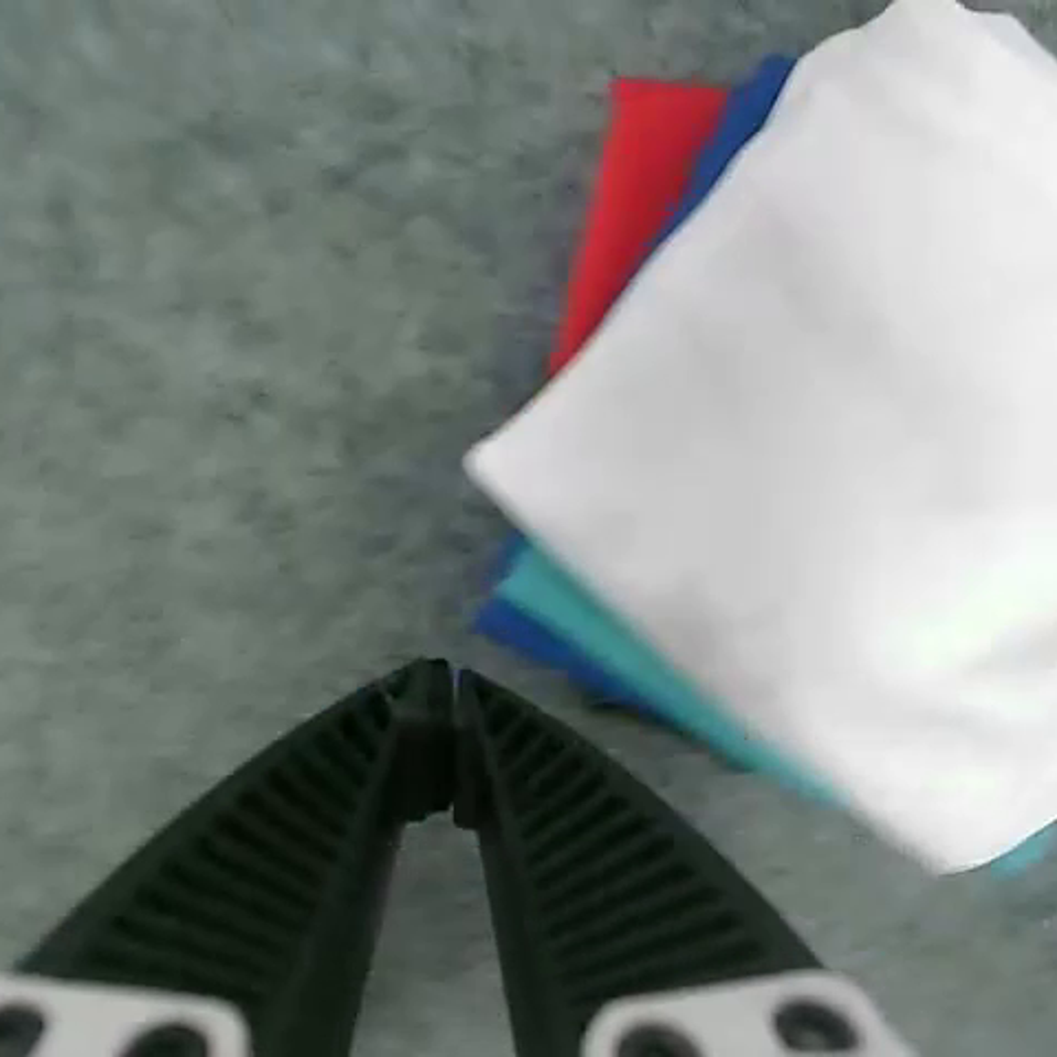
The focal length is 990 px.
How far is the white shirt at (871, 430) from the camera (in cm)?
23.1
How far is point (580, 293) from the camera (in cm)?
27.3
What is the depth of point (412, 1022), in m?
0.290
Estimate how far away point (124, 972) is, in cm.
7.7
